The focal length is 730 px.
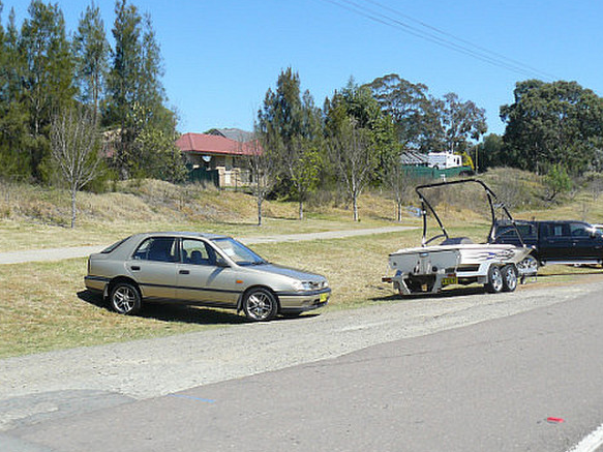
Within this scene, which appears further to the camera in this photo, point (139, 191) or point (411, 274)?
point (139, 191)

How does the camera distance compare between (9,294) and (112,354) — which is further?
(9,294)

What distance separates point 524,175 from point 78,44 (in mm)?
55066

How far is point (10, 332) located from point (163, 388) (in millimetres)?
5945

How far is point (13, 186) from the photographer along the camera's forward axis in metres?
30.4

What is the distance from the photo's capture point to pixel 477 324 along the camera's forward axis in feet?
39.4

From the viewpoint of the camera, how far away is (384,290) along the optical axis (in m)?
20.6

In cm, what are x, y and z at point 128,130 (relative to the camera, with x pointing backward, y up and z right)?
(-4187, 553, -1004)

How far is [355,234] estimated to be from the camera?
3357 cm

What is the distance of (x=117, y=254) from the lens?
14512 mm

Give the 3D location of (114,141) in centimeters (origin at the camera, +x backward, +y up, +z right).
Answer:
(-4171, 492, -1085)

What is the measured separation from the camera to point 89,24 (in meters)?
40.6

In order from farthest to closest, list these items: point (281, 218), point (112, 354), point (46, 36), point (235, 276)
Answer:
point (281, 218)
point (46, 36)
point (235, 276)
point (112, 354)

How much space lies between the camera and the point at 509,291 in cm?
1820

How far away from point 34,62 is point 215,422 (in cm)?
3255

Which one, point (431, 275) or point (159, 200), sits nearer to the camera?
point (431, 275)

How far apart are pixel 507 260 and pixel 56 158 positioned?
19.0m

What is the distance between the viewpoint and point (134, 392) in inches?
279

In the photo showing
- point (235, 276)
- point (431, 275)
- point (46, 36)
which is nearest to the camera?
point (235, 276)

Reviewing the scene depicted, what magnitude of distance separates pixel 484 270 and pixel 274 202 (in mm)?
33026

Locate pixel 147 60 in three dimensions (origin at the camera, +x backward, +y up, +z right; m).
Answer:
(-42.54, 9.78, -9.10)

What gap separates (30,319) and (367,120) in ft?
167

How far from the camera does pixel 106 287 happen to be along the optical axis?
47.2ft
